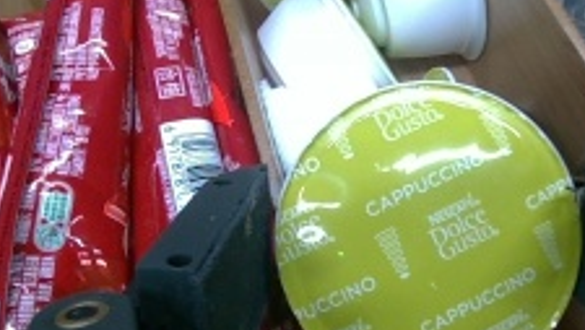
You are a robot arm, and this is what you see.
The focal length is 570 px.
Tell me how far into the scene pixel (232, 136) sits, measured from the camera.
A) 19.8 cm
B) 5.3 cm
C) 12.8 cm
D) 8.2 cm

C

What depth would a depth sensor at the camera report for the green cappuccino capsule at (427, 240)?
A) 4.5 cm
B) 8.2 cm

B

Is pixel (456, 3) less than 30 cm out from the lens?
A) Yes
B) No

A

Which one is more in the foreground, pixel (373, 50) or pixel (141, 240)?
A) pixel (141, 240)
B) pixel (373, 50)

A

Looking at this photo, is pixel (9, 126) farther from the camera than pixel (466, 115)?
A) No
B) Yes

B

